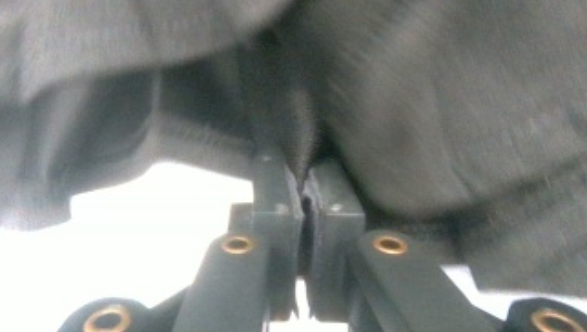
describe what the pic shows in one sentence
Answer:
A black gripper has its jaws nearly closed on a fold of dark grey cloth, with a blown-out white area behind it.
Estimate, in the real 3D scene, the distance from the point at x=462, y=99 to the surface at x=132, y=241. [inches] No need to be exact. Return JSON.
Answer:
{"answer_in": 5}
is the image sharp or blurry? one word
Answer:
Blurry
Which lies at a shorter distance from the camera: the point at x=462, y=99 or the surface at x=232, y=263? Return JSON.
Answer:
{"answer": "surface at x=232, y=263"}
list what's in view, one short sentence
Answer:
Dark grey fabric, a black two-jaw gripper with brass-coloured fasteners, and a bright white background.
